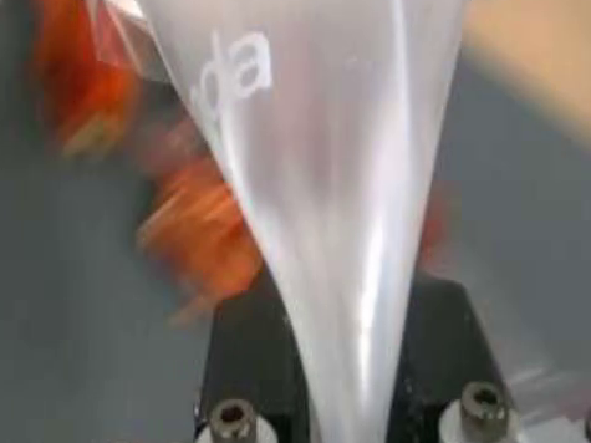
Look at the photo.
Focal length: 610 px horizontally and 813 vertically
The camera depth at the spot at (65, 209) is 9.5 inches.
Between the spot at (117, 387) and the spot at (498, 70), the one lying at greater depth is the spot at (498, 70).
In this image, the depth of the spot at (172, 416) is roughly 9.1 inches.
